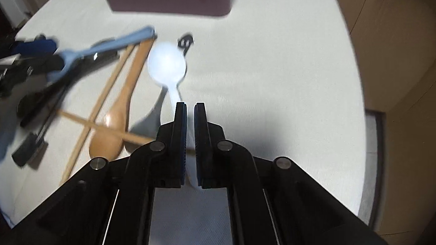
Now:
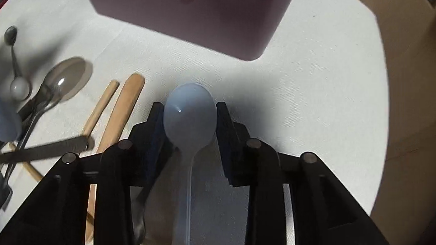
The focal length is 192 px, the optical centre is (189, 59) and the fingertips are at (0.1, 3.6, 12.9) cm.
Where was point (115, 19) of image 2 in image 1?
[127, 12]
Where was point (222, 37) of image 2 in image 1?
[198, 4]
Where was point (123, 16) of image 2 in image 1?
[133, 8]
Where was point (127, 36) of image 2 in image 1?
[137, 21]
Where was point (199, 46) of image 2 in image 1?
[185, 17]
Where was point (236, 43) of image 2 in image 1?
[207, 7]
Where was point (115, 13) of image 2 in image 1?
[127, 8]
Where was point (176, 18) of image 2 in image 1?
[168, 0]
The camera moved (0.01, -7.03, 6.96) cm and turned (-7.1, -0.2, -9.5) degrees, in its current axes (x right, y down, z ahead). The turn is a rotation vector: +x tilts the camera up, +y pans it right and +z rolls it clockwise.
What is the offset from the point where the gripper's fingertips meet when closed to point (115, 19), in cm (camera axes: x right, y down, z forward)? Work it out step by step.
In image 1: (127, 12)
Lens distortion: too large to triangulate
Depth by eye: about 17.7 cm
Right of the camera: about -7.4 cm
Down from the camera: about -3.9 cm
From the fingertips = (right, down, depth) - fingertips = (-7.4, -3.9, 17.7) - (0.1, 3.6, 12.9) = (-7.5, -7.5, 4.8) cm
Between the fingers? no
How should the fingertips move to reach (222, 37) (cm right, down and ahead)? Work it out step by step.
In image 1: (198, 4)
Lens distortion: small
Without the rotation = (198, 4) rotated by (7.1, 0.2, 9.5) degrees = (210, -20)
Disparity in y = -20 - 37 = -57 px
Pixels from centre = -20 - 59 = -79 px
Depth = (focal length * move down - pixels from centre * move ahead) / disparity = (192 * (-7.03) - (-79) * 6.96) / (-57) = (-1349.76 - (-549.84)) / (-57) = -799.92 / (-57) = 14.0 cm
Right of the camera = (x - centre x) * depth / focal length = (222 - 189) * 14.0 / 192 = 2.4 cm
Down from the camera = (y - centre y) * depth / focal length = (37 - 59) * 14.0 / 192 = -1.6 cm
From the fingertips = (right, down, depth) - fingertips = (2.4, -1.6, 14.0) - (0.1, 3.6, 12.9) = (2.3, -5.2, 1.1) cm
Between the fingers? no
